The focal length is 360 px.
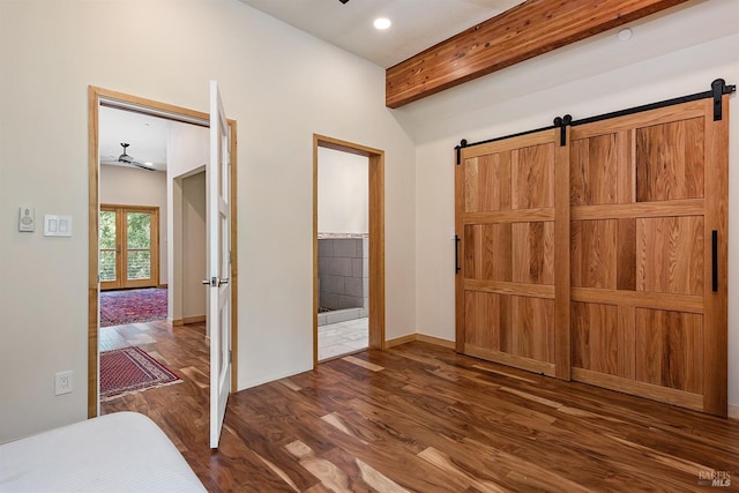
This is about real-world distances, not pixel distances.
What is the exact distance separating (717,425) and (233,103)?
398 centimetres

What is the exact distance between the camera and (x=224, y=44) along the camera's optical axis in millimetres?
2785

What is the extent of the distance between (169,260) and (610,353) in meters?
5.40

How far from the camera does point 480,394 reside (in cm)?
279

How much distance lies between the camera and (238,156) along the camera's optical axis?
2.85 meters

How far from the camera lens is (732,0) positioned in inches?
90.1

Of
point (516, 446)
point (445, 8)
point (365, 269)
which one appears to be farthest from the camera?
point (365, 269)

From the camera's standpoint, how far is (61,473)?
91 cm

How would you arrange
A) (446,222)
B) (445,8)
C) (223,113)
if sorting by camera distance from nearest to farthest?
(223,113), (445,8), (446,222)

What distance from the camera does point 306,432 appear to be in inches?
88.2

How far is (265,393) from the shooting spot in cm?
282

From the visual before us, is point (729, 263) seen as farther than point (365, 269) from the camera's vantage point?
No

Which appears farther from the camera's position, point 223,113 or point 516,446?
point 223,113

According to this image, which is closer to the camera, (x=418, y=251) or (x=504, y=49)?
(x=504, y=49)

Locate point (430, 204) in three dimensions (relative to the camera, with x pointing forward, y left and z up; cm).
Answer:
(423, -70, 48)

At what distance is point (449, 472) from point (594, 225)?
7.40ft

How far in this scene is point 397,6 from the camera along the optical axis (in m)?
2.90

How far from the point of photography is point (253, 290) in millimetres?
2945

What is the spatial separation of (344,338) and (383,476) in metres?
2.66

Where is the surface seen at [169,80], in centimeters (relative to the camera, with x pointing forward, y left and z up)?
(251, 138, 114)

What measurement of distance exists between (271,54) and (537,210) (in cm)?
267

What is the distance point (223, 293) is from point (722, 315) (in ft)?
10.8

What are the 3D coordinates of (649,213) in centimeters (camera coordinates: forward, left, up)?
(270, -207, 25)
